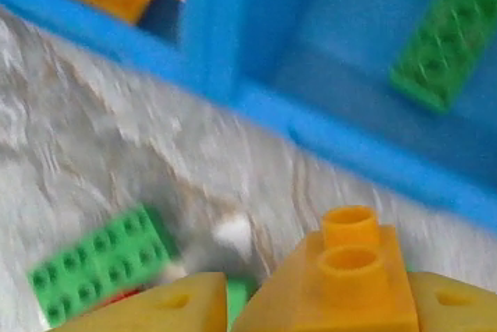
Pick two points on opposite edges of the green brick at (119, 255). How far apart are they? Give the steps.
Actual span ≈ 6.6 cm
Edges: (37, 299), (165, 231)
Apparent span = sqrt((165 - 37)^2 + (299 - 231)^2) = 145 px
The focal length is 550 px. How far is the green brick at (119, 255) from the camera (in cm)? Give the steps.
Depth = focal length * actual span / apparent span = 550 * 6.6 / 145 = 25.0 cm
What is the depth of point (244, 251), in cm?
27.2
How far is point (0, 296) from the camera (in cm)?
27.1
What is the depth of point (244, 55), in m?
0.217
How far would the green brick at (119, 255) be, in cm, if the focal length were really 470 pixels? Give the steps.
Depth = focal length * actual span / apparent span = 470 * 6.6 / 145 = 21.4 cm
